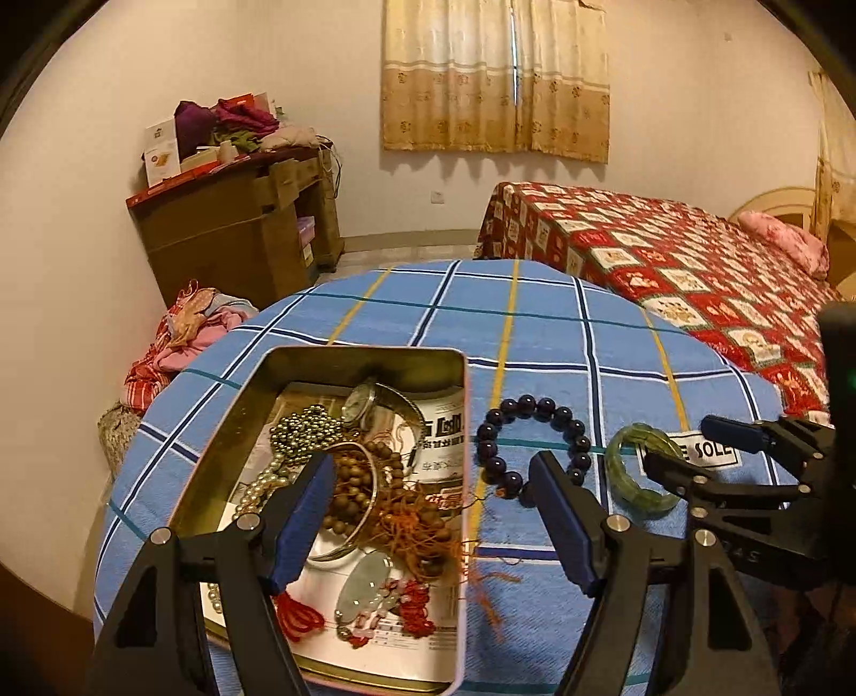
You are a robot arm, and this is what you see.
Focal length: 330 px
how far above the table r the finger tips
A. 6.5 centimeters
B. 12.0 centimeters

A

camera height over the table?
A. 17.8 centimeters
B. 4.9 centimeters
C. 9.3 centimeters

A

